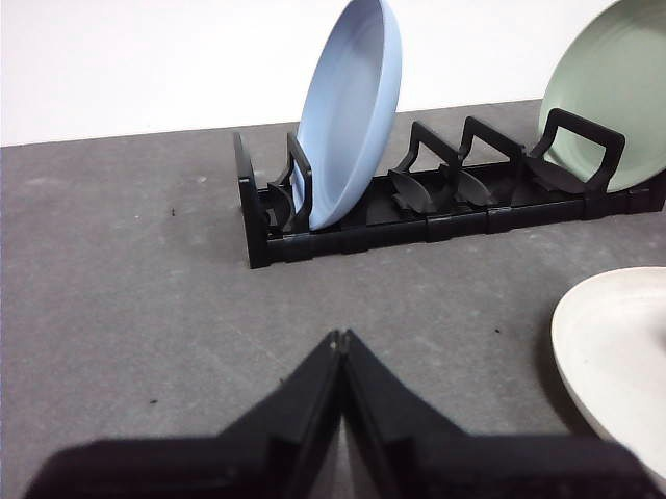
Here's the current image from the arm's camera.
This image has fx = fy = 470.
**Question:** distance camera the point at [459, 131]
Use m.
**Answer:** 0.678

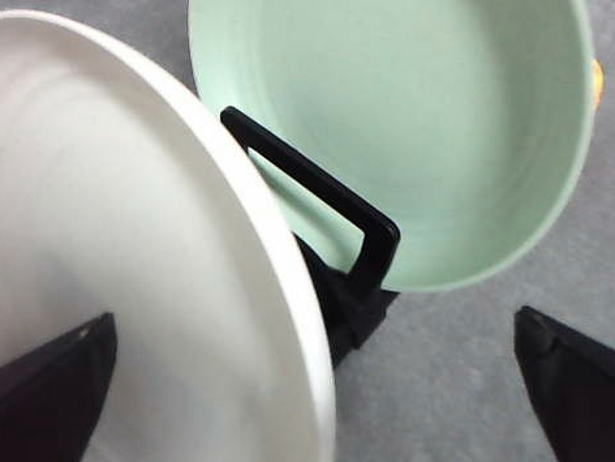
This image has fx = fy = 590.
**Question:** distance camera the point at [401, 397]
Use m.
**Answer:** 0.296

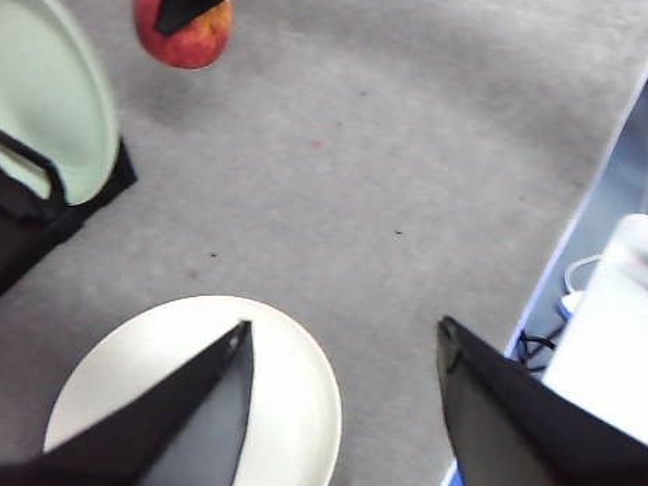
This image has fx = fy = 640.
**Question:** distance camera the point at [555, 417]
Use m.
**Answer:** 0.090

